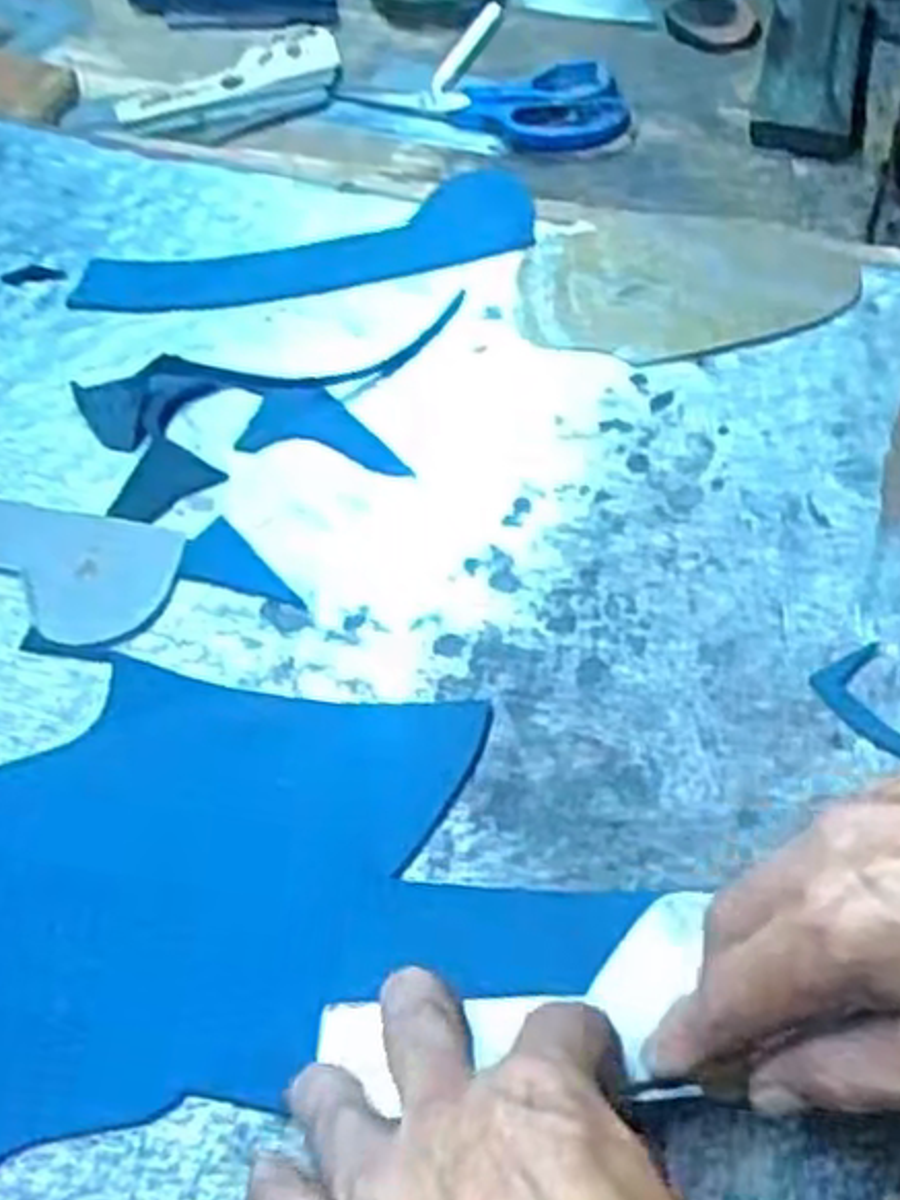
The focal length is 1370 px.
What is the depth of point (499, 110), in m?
0.715
